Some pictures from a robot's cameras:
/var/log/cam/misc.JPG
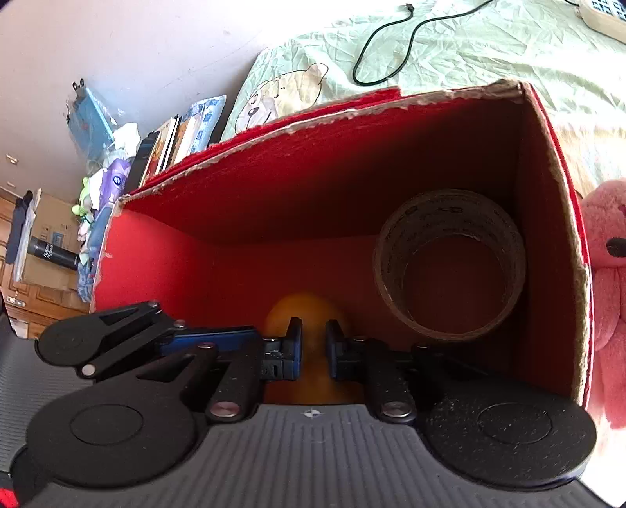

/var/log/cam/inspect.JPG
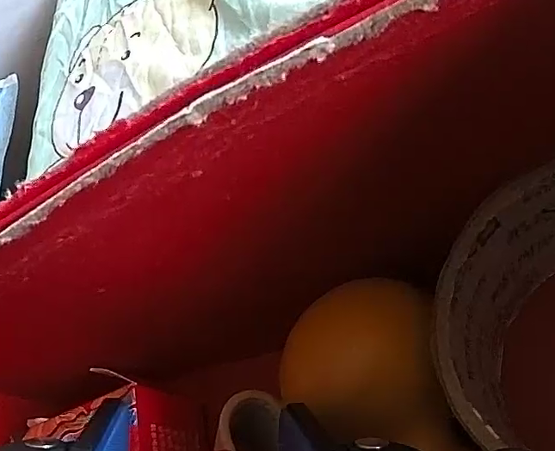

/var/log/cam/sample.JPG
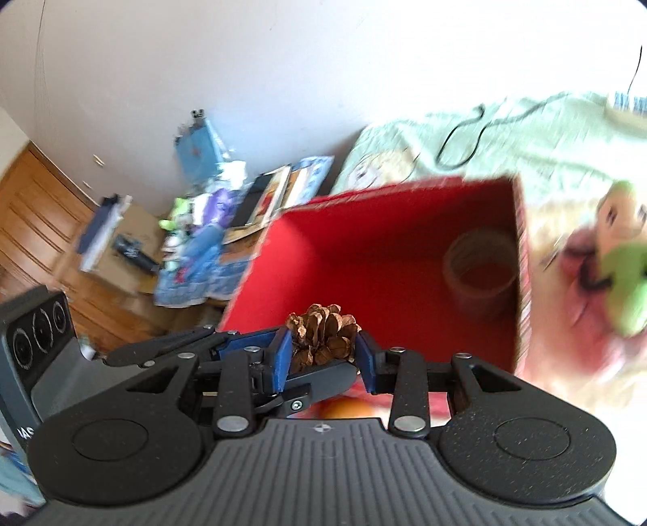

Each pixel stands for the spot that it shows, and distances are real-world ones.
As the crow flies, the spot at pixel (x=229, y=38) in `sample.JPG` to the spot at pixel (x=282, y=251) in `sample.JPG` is 49.1 cm.
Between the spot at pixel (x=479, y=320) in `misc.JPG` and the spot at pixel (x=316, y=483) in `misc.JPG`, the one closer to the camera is the spot at pixel (x=316, y=483) in `misc.JPG`.
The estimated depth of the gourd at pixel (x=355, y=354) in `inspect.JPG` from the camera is 15.1 cm.
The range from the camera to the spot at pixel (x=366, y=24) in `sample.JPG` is 39.1 cm.
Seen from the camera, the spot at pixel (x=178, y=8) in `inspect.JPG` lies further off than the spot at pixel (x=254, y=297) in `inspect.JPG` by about 17.8 cm.
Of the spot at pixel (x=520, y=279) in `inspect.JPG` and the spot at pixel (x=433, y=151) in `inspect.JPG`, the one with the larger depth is the spot at pixel (x=520, y=279) in `inspect.JPG`.
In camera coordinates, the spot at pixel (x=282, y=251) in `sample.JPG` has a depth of 36.3 cm.
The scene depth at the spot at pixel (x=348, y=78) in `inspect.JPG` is 10.7 cm.
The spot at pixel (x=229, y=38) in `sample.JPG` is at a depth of 47.1 cm.
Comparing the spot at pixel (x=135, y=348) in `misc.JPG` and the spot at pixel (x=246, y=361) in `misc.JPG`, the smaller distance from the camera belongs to the spot at pixel (x=246, y=361) in `misc.JPG`.
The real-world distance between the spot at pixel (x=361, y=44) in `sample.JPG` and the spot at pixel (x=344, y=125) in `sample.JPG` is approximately 19.5 cm.
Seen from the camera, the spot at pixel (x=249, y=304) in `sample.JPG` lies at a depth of 32.1 cm.
